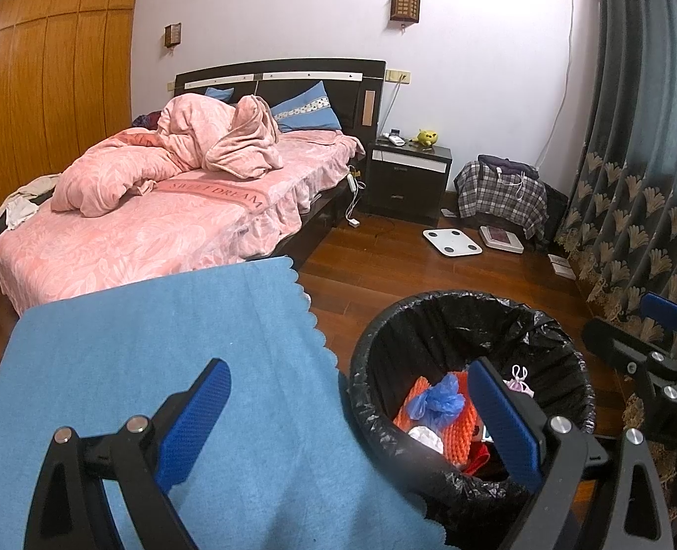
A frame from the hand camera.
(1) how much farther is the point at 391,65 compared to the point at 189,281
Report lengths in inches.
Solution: 49.7 inches.
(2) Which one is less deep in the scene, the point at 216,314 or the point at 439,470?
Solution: The point at 439,470.
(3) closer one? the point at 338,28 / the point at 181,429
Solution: The point at 181,429.
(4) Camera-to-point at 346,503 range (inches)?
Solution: 8.9 inches.
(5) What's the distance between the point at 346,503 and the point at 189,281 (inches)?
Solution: 16.5 inches.
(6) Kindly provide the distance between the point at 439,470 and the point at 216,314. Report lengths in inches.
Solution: 14.1 inches.
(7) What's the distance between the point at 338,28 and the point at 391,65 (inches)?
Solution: 19.7 inches.
